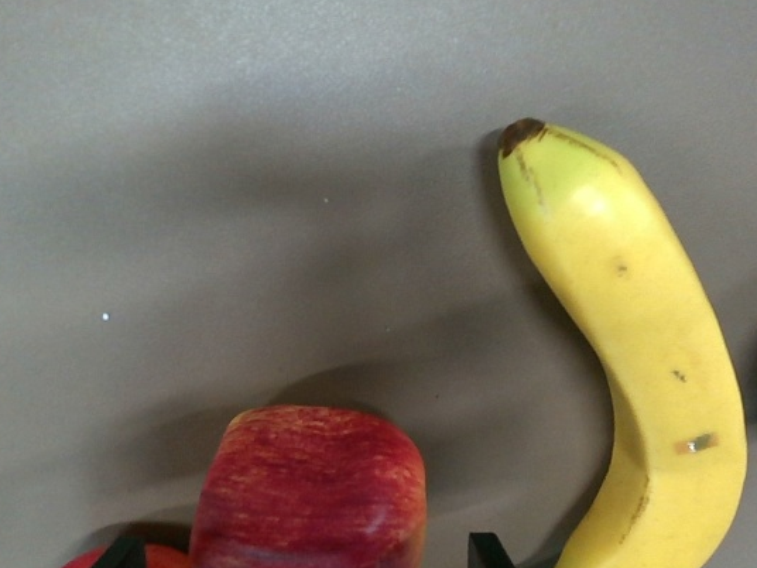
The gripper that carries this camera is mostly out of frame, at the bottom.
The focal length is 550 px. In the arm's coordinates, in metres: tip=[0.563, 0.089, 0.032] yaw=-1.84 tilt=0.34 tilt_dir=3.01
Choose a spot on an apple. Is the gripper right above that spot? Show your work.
Apple: at (307, 539)
Where the gripper would land: (310, 547)
Error right in the image ~ 0.000 m
Error up in the image ~ 0.019 m
Image right, in the arm's axes = (cos(yaw), sin(yaw)) = (cos(-1.84), sin(-1.84)) = (-0.266, -0.964)
Image up, in the arm's axes = (-sin(yaw), cos(yaw)) = (0.964, -0.266)
Move = error right * image right + error up * image up = 0.000 * (-0.266, -0.964) + 0.019 * (0.964, -0.266) = (0.018, -0.005) m
New position = tip + move = (0.563, 0.089) + (0.018, -0.005) = (0.581, 0.084) m
Length of the move = sqrt(0.018**2 + (-0.005)**2) = 0.019 m
Lined up (within 0.02 m)? 0.019 < 0.02, so yes
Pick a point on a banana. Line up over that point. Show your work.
Banana: at (596, 232)
Where the gripper would land: (310, 547)
Error right in the image ~ 0.076 m
Error up in the image ~ 0.092 m
Image right, in the arm's axes = (cos(yaw), sin(yaw)) = (cos(-1.84), sin(-1.84)) = (-0.266, -0.964)
Image up, in the arm's axes = (-sin(yaw), cos(yaw)) = (0.964, -0.266)
Move = error right * image right + error up * image up = 0.076 * (-0.266, -0.964) + 0.092 * (0.964, -0.266) = (0.068, -0.098) m
New position = tip + move = (0.563, 0.089) + (0.068, -0.098) = (0.631, -0.009) m
Length of the move = sqrt(0.068**2 + (-0.098)**2) = 0.119 m
Lined up already (within 0.02 m)? 0.119 >= 0.02, so no
